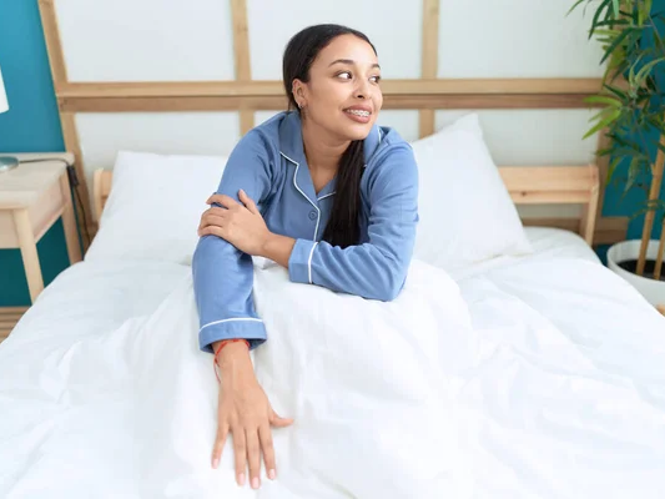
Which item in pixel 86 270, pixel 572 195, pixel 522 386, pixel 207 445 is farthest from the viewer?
pixel 572 195

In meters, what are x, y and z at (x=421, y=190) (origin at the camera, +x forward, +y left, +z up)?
(2.02, -0.27, 0.18)

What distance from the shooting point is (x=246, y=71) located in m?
2.21

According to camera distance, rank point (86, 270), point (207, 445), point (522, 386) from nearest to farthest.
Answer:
point (207, 445)
point (522, 386)
point (86, 270)

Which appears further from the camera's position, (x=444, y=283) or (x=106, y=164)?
(x=106, y=164)

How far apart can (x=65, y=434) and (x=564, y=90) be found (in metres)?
1.84

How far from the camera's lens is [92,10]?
2140mm

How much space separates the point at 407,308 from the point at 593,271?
0.76m

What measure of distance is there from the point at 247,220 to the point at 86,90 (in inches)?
46.8

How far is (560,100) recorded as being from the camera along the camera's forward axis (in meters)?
2.23

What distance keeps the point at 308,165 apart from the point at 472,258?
2.27 ft

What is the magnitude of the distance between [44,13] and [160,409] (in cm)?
156

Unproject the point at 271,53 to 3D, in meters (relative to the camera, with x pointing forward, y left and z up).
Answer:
(2.19, 0.20, 0.65)

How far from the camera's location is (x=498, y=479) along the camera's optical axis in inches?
41.4

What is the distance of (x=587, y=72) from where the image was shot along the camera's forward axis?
220 cm

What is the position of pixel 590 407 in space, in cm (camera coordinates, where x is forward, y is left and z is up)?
(120, -47, -29)

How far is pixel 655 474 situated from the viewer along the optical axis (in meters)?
1.05

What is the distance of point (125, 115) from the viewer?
226 centimetres

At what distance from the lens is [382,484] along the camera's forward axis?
3.23 feet

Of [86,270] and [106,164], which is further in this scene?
[106,164]

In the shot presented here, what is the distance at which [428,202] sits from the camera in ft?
6.56

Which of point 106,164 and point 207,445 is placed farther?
point 106,164

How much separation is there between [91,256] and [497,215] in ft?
4.03
